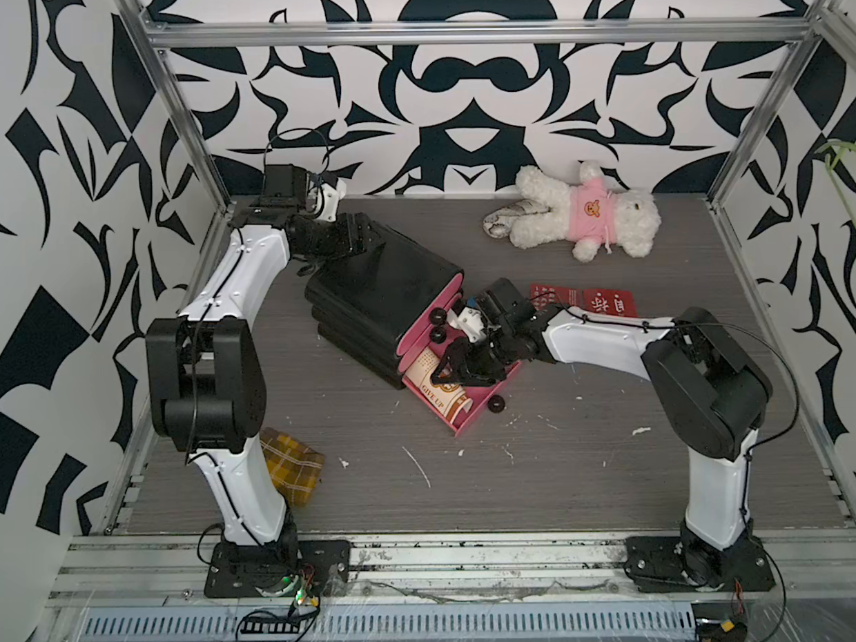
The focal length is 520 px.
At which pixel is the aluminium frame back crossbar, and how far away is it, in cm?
(265, 30), 94.7 cm
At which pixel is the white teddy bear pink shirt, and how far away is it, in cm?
(596, 213), 109.3 cm
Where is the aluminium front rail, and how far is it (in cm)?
(94, 569), 76.7 cm
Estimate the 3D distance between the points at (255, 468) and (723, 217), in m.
1.156
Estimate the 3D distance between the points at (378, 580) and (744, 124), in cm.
110.9
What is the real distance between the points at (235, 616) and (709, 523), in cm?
63.8
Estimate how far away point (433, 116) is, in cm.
110.1
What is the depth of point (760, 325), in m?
1.049
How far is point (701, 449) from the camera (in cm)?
53.1
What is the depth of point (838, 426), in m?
0.902
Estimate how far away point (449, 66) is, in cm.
101.6
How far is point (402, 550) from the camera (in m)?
0.776
